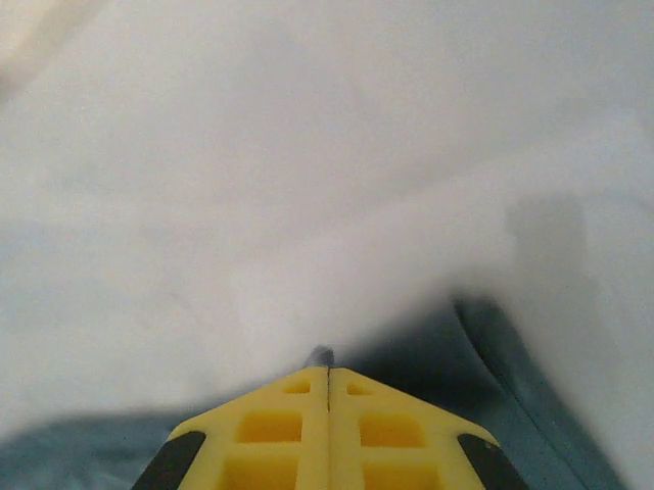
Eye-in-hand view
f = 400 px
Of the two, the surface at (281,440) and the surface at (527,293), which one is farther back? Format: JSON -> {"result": "surface at (527,293)"}
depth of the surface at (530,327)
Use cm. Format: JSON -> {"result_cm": 16.5}
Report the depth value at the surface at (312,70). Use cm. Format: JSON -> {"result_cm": 20.5}
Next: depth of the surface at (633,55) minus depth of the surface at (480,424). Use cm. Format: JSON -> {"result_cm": -2.9}
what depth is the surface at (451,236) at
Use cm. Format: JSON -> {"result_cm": 17.8}
